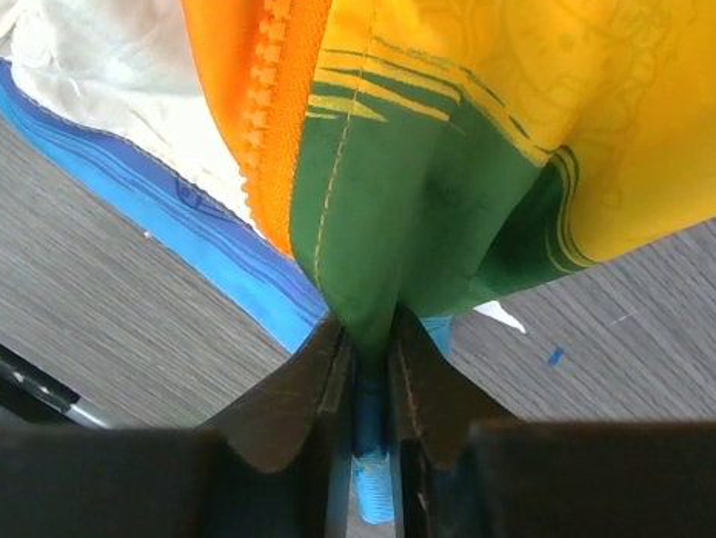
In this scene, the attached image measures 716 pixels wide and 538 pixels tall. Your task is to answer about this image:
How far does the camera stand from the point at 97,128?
0.509 ft

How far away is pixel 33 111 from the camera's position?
0.497ft

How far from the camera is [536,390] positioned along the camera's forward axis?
0.193 meters

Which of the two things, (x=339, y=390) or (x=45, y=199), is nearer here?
(x=339, y=390)

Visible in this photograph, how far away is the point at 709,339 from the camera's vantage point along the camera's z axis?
16.6 cm

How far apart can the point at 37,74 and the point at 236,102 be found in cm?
5.8

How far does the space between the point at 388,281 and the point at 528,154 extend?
0.102 ft

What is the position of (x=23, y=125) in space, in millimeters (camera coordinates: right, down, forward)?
(-79, -34, 159)

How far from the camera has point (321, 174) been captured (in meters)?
0.100

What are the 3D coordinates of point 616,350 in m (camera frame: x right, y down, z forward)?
(0.069, 0.022, 0.176)

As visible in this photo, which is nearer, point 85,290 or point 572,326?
point 572,326

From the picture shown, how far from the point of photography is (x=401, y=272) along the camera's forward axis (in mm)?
117

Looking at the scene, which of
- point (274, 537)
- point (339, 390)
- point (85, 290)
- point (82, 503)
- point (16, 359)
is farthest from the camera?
point (16, 359)

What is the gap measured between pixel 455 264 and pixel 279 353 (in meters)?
0.101

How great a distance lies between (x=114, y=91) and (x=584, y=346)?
0.432 ft

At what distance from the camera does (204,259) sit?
0.180 meters

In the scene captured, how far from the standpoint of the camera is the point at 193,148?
15.9 cm

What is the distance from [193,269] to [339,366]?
0.094 m

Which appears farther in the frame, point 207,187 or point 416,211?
point 207,187

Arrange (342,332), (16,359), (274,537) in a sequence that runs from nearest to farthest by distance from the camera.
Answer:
1. (274,537)
2. (342,332)
3. (16,359)

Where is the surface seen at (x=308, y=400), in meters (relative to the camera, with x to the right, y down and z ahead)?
(-0.007, 0.018, 0.091)

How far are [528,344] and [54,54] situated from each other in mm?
133

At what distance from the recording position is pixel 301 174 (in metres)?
0.102
